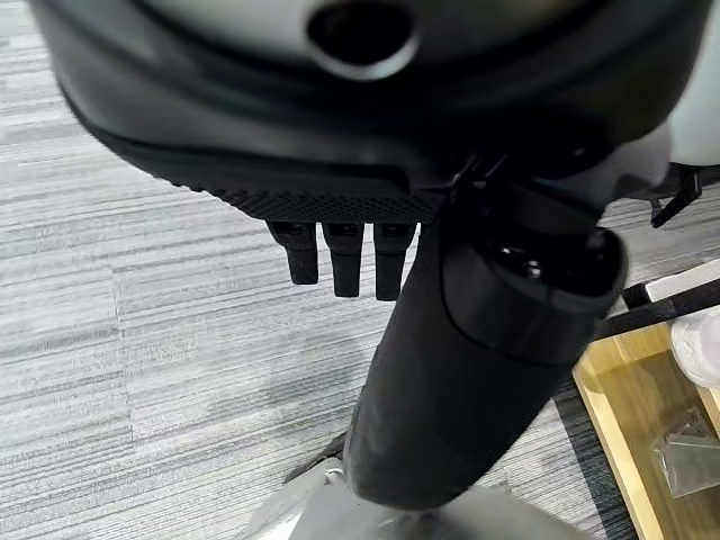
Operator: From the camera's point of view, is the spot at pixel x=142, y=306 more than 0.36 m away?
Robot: Yes.
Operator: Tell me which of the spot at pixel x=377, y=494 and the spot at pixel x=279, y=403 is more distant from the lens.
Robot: spot at pixel x=279, y=403
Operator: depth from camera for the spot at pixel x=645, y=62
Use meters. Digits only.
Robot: 0.044
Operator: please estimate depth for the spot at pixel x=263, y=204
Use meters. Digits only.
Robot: 0.077
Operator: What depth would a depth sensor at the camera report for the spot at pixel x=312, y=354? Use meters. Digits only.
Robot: 0.559
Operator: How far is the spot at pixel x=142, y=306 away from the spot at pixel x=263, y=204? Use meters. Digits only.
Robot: 0.578
